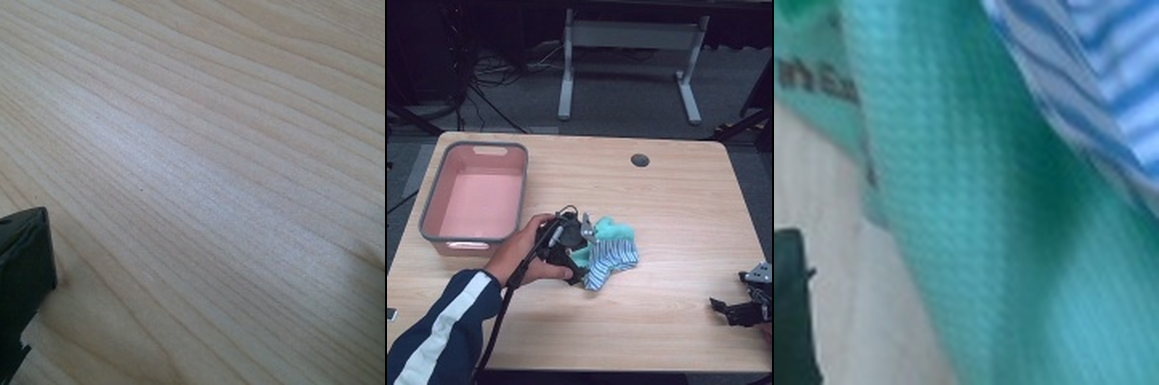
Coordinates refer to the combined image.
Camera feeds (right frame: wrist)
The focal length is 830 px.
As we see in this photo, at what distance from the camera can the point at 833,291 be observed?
0.194 metres

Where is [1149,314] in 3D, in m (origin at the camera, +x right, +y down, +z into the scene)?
(0.032, 0.022, 0.143)

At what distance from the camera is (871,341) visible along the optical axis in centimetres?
18.9

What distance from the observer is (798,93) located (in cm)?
20.1

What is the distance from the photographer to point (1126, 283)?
14.5 centimetres

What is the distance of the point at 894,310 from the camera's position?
0.189 metres

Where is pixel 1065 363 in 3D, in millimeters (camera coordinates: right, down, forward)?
(17, 30, 141)

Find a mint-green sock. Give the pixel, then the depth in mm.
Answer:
(985, 222), 138 mm

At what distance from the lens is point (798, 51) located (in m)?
0.191

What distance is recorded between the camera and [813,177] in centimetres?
20.3

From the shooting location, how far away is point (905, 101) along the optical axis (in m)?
0.138
